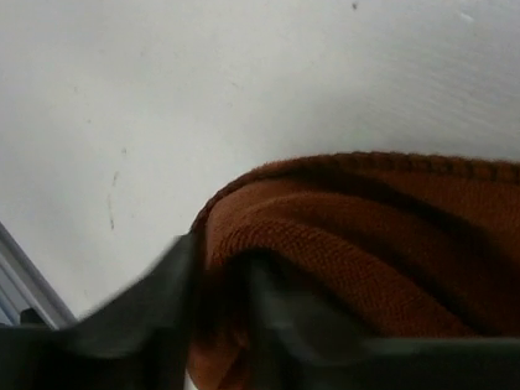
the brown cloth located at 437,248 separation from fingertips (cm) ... 6.3
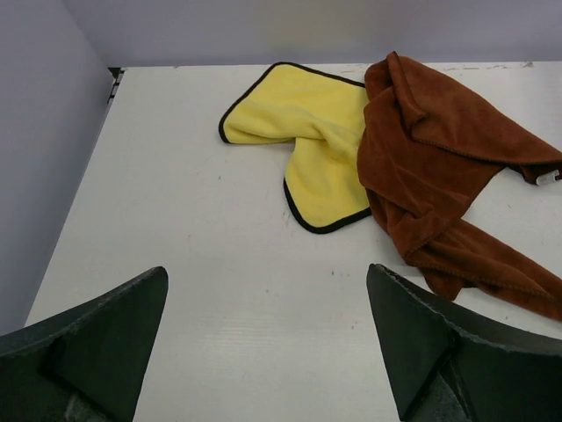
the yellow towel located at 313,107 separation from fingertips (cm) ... 40.1
